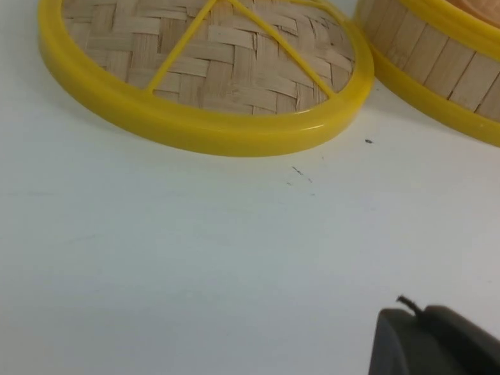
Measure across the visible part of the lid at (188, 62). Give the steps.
Actual size: about 21.0 cm
Edge pixels: (46, 62), (371, 62)
Apparent size = 371 - 46 = 325 px
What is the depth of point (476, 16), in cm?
35.3
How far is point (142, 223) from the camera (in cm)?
27.1
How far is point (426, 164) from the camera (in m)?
0.345
